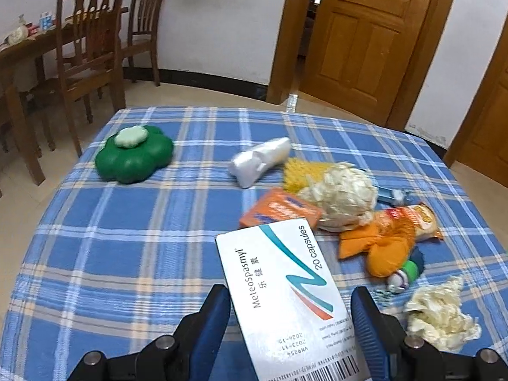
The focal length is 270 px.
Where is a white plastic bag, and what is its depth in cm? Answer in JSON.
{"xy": [345, 193], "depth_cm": 20.6}
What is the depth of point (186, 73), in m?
1.74
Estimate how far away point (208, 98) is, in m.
1.69
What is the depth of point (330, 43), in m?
1.66
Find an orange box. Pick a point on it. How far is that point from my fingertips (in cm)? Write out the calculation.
Where the fingertips would meet: at (293, 292), depth ≈ 13.1 cm
Orange box: at (278, 204), depth ≈ 19.3 cm
Ahead = object depth - fingertip depth = 19.3 - 13.1 = 6.2 cm
Right of the fingertips ≈ -1.1 cm
Down from the fingertips ≈ -4.8 cm
Total distance = √(ahead² + right² + down²) = √(6.2² + (-1.1)² + (-4.8)²) = 7.9 cm
